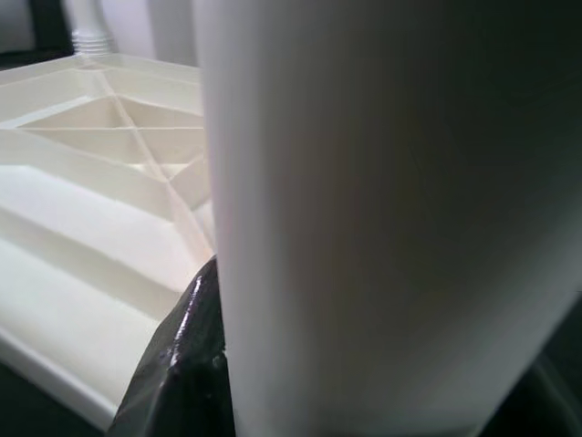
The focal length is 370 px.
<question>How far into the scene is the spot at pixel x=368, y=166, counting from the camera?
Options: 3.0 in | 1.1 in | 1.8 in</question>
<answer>1.8 in</answer>
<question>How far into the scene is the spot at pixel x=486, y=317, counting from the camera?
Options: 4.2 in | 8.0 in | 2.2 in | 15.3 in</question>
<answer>2.2 in</answer>
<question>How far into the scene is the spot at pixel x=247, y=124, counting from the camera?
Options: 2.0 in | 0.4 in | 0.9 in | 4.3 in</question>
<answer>2.0 in</answer>
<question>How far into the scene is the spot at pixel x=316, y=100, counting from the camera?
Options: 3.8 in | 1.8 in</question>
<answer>1.8 in</answer>
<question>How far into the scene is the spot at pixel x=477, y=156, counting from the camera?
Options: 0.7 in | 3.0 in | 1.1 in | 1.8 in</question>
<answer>1.8 in</answer>
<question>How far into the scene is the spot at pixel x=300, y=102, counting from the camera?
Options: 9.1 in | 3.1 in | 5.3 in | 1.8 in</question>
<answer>1.8 in</answer>
